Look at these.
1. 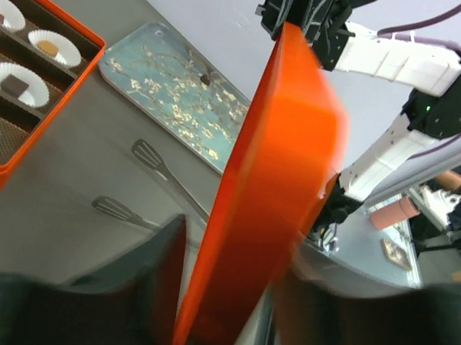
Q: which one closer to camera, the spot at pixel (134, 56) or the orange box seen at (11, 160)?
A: orange box seen at (11, 160)
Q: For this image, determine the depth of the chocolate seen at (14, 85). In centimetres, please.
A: 43.3
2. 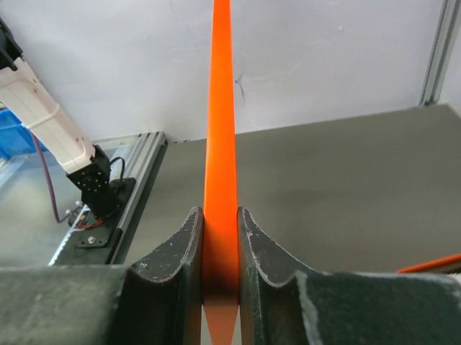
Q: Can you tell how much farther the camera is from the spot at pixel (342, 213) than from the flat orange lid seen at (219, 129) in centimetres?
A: 33.8
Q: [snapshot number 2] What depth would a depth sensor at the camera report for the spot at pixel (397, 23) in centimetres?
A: 60.6
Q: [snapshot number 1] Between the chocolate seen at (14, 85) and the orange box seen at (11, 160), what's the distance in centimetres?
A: 14.9
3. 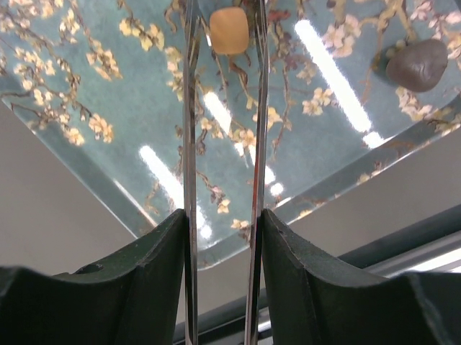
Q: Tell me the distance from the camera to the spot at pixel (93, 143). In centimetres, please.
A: 24.7
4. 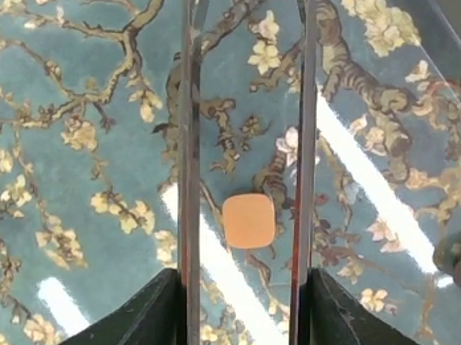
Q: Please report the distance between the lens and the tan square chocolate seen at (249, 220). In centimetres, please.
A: 25.8
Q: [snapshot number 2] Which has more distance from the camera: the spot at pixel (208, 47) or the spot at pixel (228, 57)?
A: spot at pixel (208, 47)
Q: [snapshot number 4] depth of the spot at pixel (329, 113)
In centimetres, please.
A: 25.9
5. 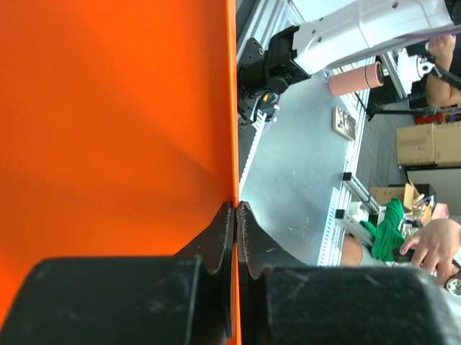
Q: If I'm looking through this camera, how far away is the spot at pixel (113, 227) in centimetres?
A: 15.2
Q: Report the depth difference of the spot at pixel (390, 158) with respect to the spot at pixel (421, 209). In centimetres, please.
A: 73.7
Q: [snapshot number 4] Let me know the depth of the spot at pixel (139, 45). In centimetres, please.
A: 26.4
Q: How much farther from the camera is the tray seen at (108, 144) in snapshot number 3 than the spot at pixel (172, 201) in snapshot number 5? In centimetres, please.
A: 10.0
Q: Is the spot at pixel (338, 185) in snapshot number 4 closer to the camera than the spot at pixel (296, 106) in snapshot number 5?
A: yes
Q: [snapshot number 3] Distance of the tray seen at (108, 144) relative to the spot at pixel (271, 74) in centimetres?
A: 14.9
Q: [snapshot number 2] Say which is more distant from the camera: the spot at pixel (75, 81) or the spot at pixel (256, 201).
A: spot at pixel (75, 81)
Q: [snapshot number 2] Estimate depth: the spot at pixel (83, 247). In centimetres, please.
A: 56.1
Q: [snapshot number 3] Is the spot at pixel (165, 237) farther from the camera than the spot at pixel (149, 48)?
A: no
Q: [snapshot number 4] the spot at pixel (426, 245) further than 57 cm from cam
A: no
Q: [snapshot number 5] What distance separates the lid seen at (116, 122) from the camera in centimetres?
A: 13.2
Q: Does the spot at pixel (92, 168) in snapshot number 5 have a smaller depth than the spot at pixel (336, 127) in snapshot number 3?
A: yes
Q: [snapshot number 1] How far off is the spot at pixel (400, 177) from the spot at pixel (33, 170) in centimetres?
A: 96.8
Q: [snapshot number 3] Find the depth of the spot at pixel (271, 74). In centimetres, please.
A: 20.3
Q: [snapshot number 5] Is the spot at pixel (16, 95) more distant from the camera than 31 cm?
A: no
